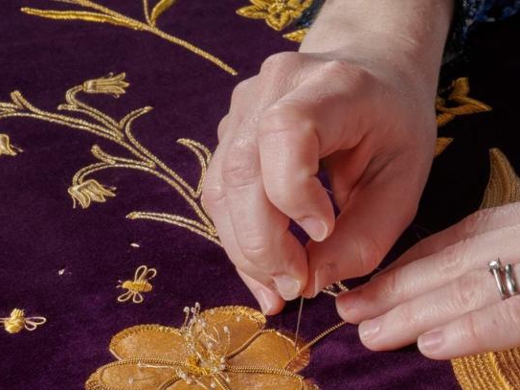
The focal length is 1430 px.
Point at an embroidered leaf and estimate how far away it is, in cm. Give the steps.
Location: (81, 16)
Edges: (21, 9), (139, 26)
Size in the image = sqrt((139 - 21)^2 + (26 - 9)^2) = 119 px
Actual size ≈ 6.3 cm
Distance from the camera = focal length * actual size / size in the image = 1430 * 6.3 / 119 = 75.7 cm
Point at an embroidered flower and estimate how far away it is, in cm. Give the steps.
Location: (205, 371)
Edges: (90, 377), (306, 363)
Size in the image = sqrt((306 - 90)^2 + (377 - 363)^2) = 216 px
Actual size ≈ 8.5 cm
Distance from the camera = focal length * actual size / size in the image = 1430 * 8.5 / 216 = 56.3 cm
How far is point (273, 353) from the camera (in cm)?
57.0
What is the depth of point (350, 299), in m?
0.574
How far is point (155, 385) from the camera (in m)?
0.555
